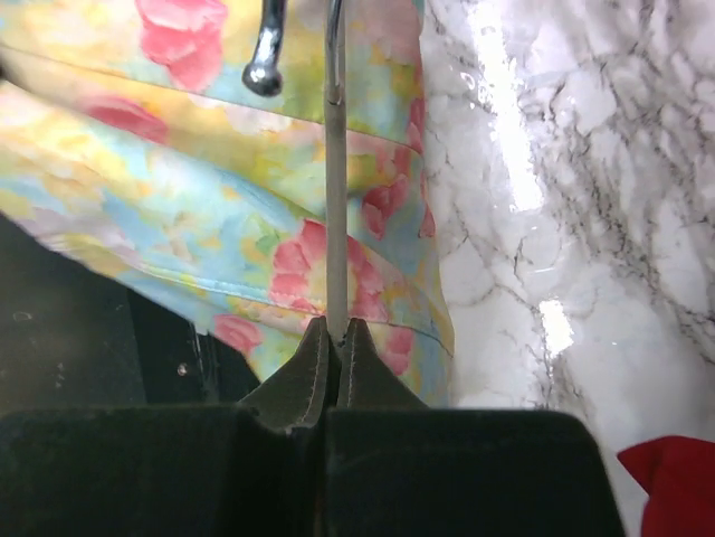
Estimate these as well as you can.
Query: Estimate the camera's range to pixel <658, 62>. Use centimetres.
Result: approx. 29.0 centimetres
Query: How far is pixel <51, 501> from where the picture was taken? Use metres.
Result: approx. 0.030 metres
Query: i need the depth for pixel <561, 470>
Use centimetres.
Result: approx. 3.1 centimetres
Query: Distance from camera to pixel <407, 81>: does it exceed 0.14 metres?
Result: yes
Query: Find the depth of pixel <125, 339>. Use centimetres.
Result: approx. 40.6 centimetres
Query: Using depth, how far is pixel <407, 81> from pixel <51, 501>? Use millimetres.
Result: approx. 202 millimetres
